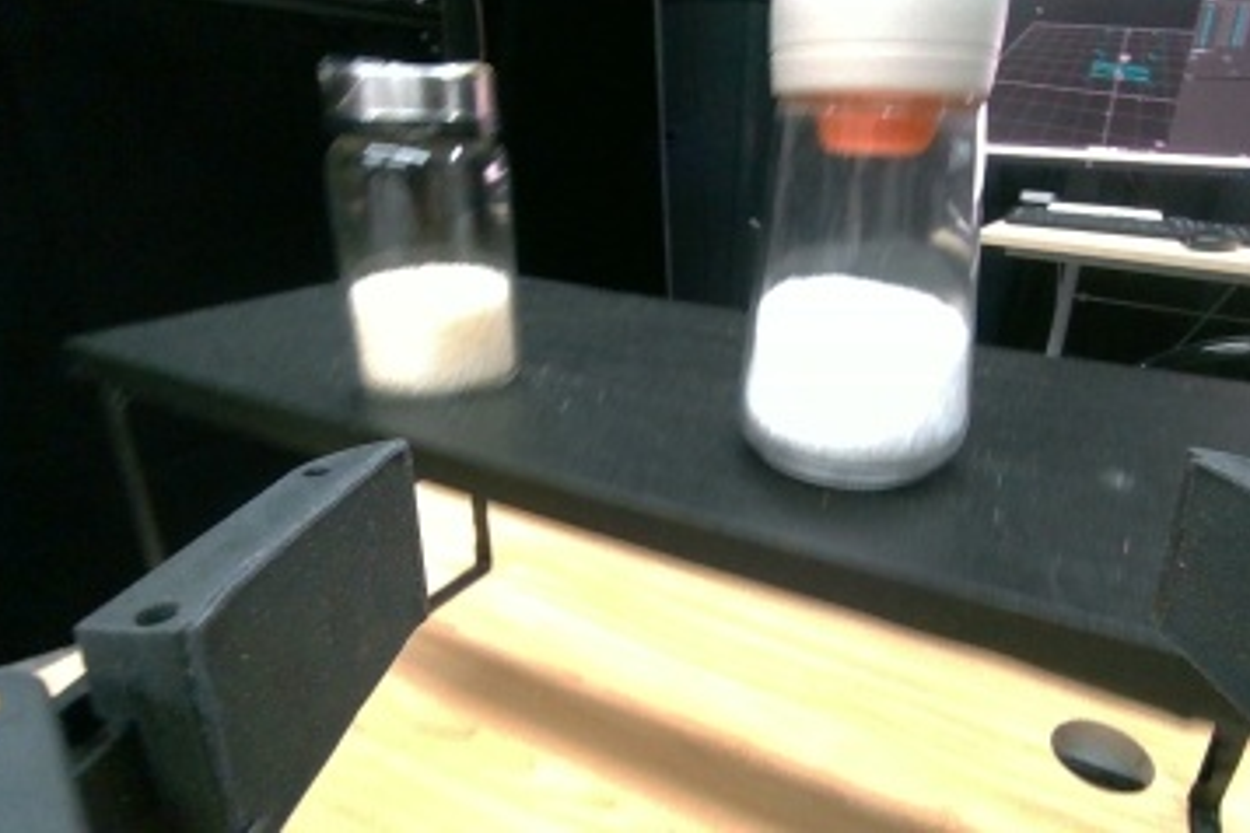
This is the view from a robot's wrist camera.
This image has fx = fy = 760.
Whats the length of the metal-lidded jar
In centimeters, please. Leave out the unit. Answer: 10.0
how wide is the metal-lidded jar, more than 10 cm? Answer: No.
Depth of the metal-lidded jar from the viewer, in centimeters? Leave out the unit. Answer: 23.2
